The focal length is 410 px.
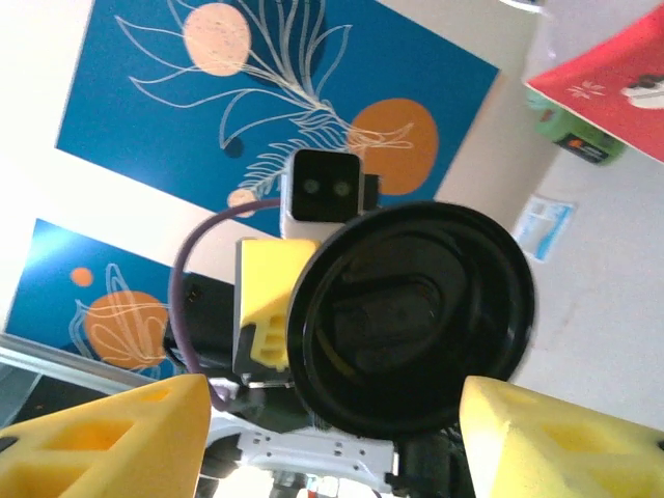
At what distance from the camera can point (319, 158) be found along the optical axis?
23.0 cm

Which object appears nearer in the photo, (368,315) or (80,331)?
(368,315)

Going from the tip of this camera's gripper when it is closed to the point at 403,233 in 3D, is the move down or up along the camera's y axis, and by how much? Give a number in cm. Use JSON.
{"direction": "up", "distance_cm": 3.9}

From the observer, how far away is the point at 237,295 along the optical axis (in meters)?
0.16

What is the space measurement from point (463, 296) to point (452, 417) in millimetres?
45

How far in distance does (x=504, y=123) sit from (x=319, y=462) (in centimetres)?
60.5

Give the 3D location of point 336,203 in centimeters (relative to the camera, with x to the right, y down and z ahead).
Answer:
(0.4, -2.6, 23.5)

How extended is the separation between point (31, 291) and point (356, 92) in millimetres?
660

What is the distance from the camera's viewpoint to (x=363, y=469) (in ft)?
1.57

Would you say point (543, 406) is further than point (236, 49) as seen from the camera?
No

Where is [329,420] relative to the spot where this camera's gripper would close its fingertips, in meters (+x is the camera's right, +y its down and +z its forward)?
(-0.002, 0.026, 0.047)

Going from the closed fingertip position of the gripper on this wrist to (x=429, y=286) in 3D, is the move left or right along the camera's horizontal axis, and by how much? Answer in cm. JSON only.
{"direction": "right", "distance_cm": 3.6}

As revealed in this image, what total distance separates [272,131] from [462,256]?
57.4 centimetres

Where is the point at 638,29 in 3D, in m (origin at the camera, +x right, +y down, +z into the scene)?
(0.175, -0.124, 0.229)

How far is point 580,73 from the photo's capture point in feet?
0.90

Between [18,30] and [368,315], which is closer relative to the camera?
[368,315]

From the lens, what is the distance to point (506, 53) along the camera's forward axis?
66.6 centimetres

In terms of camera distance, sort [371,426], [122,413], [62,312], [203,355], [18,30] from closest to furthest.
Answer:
1. [122,413]
2. [371,426]
3. [203,355]
4. [18,30]
5. [62,312]

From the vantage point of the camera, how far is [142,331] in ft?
2.47

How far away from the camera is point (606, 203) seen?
529mm

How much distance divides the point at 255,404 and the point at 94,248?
53.9 centimetres

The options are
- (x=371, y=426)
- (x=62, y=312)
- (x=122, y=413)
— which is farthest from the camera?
(x=62, y=312)

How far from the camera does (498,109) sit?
69.1 cm

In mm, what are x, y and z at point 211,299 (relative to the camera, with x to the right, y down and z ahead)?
(-79, 33, 271)

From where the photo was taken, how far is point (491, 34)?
2.151ft

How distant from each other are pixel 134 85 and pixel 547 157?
0.70 m

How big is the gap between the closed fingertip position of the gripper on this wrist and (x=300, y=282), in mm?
42
